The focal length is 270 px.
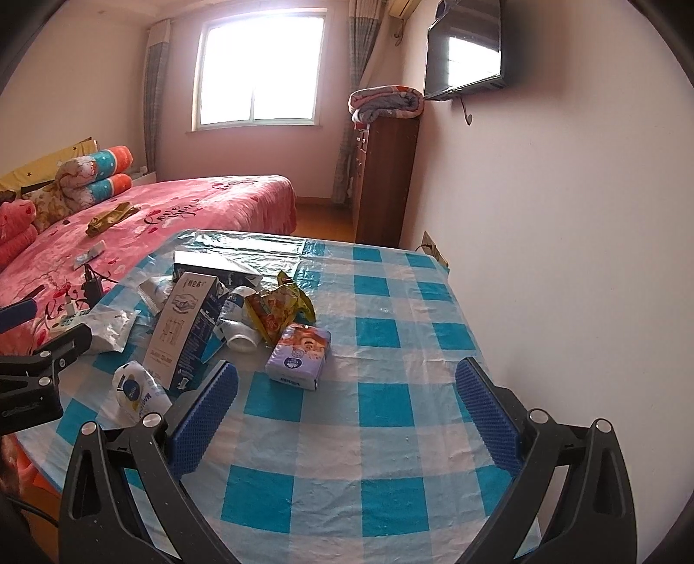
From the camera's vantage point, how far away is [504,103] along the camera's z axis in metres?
0.562

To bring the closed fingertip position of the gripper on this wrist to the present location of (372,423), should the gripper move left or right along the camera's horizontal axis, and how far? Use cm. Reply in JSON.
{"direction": "right", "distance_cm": 2.2}

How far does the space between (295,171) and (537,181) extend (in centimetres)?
249.2

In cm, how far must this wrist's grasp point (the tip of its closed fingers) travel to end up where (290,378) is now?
15.0

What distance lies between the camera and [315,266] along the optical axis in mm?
481

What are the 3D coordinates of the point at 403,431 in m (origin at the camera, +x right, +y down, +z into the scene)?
(0.053, 0.144, 0.234)

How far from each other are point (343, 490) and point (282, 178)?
6.004ft

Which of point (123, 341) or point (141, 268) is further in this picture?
point (141, 268)

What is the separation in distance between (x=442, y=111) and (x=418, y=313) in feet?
3.782

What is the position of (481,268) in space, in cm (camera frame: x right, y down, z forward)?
(41.9, -5.9, 77.2)

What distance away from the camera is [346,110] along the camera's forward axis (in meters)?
2.238

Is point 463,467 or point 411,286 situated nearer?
point 463,467

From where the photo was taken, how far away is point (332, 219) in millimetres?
2383

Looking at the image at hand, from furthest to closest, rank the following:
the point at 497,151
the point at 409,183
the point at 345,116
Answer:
the point at 345,116 > the point at 409,183 > the point at 497,151

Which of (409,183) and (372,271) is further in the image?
(409,183)

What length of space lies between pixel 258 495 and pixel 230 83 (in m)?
3.277

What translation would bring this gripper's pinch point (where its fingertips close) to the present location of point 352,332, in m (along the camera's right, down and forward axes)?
(0.004, 0.023, 0.220)

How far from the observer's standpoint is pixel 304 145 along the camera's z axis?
2.429 meters

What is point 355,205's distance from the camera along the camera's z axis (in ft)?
6.504

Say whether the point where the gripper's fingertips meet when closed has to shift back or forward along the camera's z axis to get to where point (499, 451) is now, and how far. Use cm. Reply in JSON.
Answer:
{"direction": "back", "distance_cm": 6.5}

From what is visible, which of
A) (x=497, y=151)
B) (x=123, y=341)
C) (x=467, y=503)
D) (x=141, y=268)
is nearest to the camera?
(x=467, y=503)

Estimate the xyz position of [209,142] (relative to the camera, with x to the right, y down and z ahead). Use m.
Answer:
(-1.514, -1.562, 2.309)

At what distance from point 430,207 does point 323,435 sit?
48.53 inches

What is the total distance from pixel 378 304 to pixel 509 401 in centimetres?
33.4

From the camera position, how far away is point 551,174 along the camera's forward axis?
43.4 centimetres

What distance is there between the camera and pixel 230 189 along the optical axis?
4.290 ft

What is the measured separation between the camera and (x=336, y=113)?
2.257m
